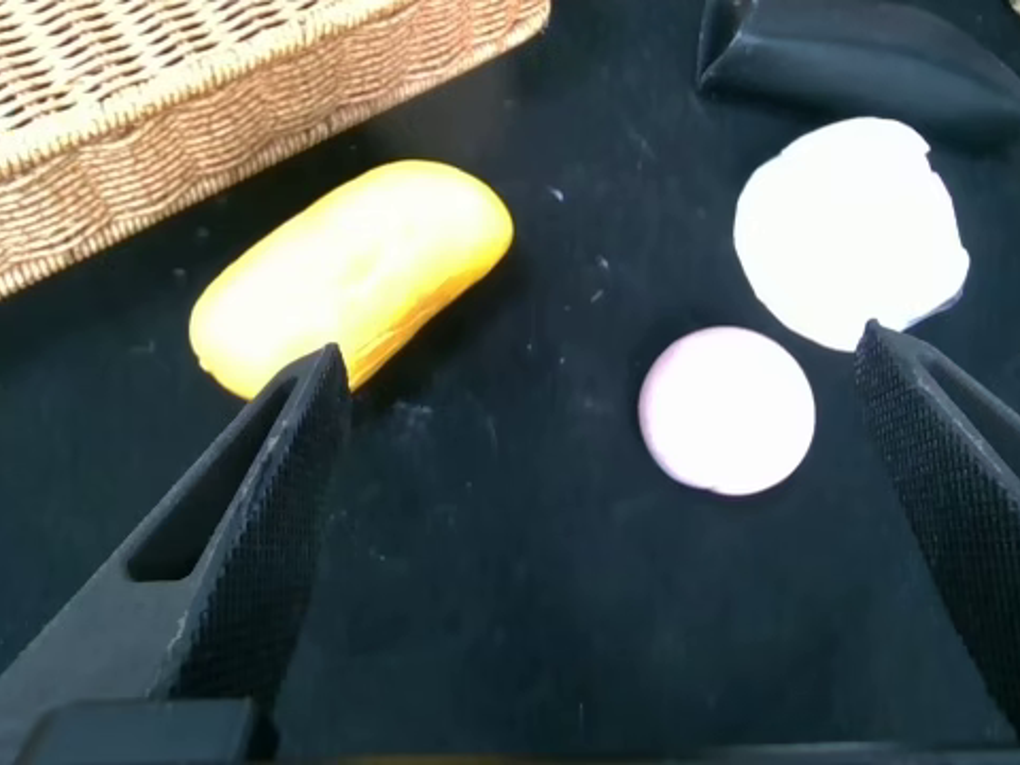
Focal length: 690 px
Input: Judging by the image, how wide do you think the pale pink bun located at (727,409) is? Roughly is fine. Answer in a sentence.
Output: It measures about 7 centimeters.
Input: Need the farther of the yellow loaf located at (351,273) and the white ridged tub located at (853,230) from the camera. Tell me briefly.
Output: Looks like the white ridged tub.
